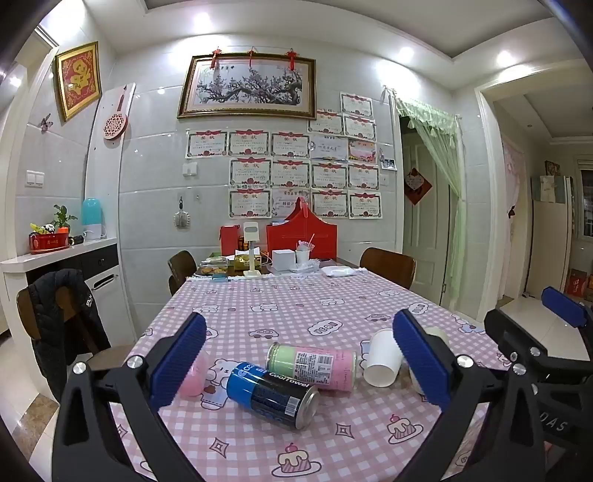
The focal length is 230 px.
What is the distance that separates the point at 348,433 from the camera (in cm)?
22.0

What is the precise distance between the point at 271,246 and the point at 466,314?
7.153 ft

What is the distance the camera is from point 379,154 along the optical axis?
1.603 m

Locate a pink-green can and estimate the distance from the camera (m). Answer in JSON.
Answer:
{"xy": [313, 365], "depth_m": 0.301}

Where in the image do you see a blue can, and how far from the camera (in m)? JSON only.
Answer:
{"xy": [272, 395], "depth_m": 0.239}

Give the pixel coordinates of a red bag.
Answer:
(302, 237)

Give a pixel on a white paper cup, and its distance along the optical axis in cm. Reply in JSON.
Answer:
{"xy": [382, 358], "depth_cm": 31.3}

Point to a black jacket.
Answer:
(48, 320)

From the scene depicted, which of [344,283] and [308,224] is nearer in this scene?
[344,283]

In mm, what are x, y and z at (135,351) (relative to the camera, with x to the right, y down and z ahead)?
(-343, 218, 354)

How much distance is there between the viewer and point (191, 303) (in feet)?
2.148

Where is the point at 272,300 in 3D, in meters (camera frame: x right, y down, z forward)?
(-0.083, 0.169, 0.724)

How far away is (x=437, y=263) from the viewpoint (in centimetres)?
218.1

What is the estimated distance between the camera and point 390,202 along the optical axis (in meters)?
1.676

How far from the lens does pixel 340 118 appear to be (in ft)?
4.905

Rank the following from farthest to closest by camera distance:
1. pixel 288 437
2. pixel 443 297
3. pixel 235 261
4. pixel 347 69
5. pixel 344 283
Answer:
pixel 443 297 → pixel 347 69 → pixel 235 261 → pixel 344 283 → pixel 288 437

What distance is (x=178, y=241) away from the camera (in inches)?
53.87

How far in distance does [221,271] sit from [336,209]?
3.037ft

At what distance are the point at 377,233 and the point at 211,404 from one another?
64.35 inches

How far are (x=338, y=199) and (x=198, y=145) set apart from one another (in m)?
1.036

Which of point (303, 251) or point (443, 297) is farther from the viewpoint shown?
point (443, 297)

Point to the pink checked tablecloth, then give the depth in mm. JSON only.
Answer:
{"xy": [297, 315], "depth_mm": 609}

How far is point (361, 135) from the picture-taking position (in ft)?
5.082
